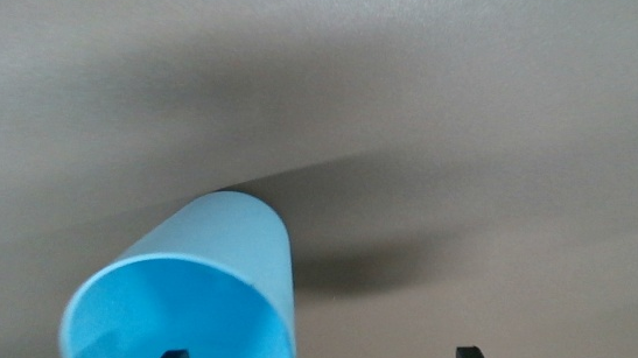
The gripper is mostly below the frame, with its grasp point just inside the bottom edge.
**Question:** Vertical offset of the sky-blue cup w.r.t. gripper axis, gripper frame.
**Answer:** Up: 0.6 cm

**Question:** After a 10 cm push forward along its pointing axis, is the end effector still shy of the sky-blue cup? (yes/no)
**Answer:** No

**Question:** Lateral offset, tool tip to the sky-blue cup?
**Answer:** Left: 6.2 cm

